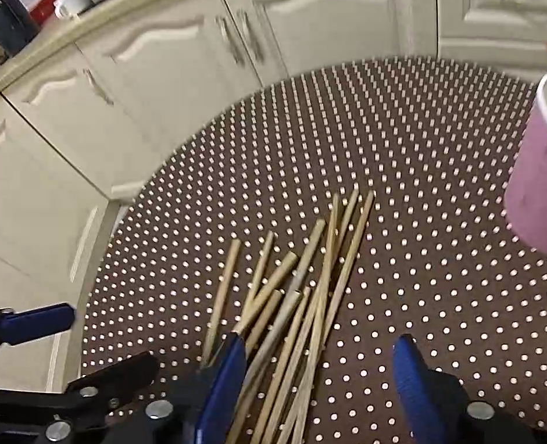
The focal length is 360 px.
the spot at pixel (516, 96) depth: 27.9 centimeters
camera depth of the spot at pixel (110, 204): 136.1 centimeters
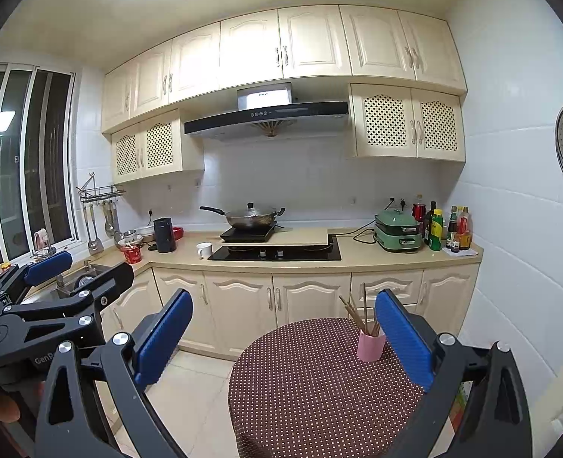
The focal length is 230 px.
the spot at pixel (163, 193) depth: 180.0 centimeters
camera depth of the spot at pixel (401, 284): 106.5 centimeters
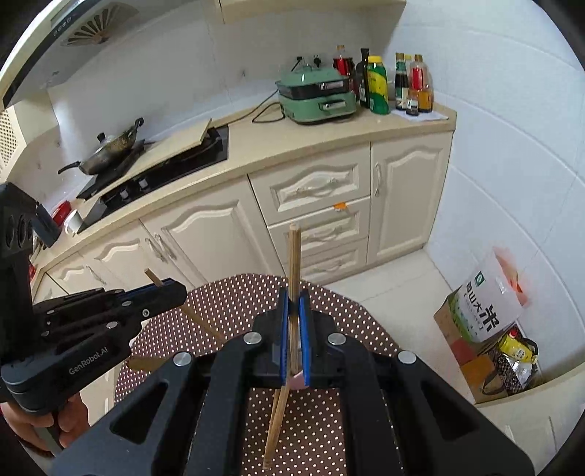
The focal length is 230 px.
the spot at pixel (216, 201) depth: 66.9 centimeters
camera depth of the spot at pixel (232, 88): 88.4 centimeters
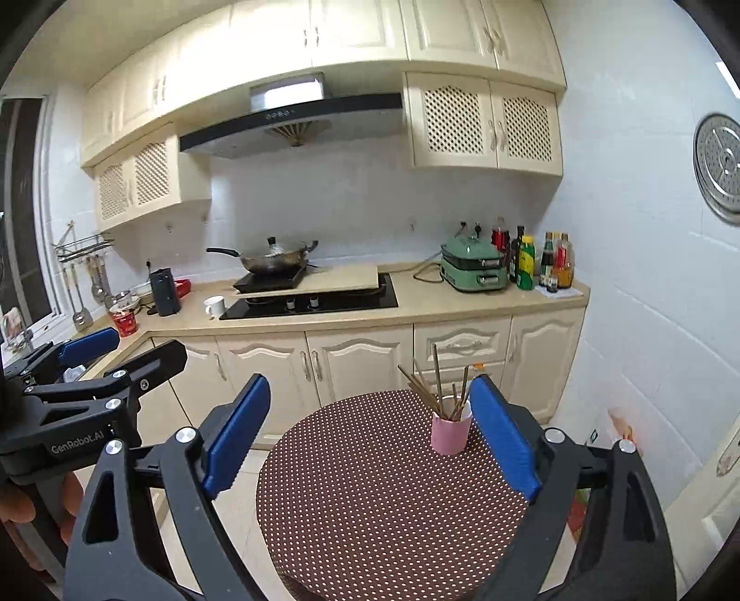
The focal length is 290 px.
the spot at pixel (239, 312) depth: 113.9 centimeters
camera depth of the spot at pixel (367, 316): 102.5 centimeters
